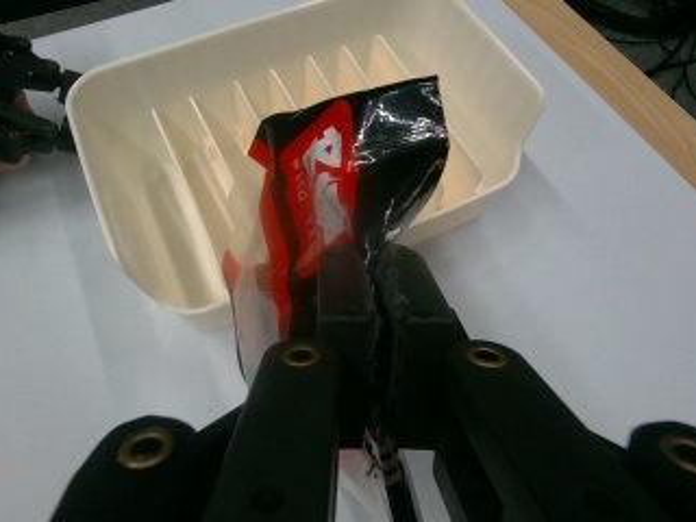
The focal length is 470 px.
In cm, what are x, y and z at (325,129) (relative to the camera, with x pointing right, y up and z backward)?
(-0.6, 3.1, -11.0)

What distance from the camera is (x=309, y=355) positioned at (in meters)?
0.075

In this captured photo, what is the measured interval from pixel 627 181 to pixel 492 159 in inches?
4.78

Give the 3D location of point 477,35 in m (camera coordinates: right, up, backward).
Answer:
(0.076, 0.133, -0.283)

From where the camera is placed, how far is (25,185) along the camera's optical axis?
31.8cm

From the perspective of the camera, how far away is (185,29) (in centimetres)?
39.7

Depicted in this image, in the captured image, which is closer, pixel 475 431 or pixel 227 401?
pixel 475 431

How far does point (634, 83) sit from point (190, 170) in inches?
14.97

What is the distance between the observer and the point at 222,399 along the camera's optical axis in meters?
0.265

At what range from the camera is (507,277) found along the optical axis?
0.310 metres

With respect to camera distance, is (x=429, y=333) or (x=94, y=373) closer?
(x=429, y=333)

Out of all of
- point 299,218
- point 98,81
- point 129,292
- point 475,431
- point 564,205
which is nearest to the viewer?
point 475,431

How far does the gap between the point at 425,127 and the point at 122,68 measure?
0.218 m

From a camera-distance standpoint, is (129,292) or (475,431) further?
(129,292)

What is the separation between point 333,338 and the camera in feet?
0.260

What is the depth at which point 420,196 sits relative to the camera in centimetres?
10.9

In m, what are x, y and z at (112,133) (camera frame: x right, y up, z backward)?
(-0.142, 0.076, -0.274)

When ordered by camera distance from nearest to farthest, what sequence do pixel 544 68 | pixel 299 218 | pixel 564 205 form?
pixel 299 218 < pixel 564 205 < pixel 544 68

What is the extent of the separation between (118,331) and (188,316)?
73 millimetres

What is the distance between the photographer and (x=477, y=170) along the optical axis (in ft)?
0.900

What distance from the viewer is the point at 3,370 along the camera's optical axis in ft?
0.860

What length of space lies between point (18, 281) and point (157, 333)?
100 millimetres

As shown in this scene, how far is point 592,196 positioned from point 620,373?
125 millimetres
